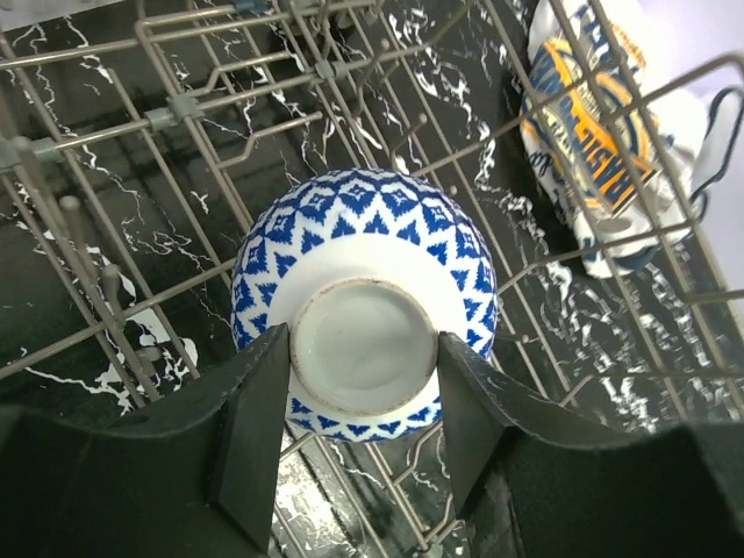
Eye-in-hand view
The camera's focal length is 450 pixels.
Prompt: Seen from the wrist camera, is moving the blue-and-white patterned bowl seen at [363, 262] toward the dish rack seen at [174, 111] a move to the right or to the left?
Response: left

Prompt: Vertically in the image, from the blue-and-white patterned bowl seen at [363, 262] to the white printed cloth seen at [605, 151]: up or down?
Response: up

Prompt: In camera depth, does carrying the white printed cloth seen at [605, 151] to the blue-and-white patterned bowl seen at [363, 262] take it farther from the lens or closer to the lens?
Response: closer

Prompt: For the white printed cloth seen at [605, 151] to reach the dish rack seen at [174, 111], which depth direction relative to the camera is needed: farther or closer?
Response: closer

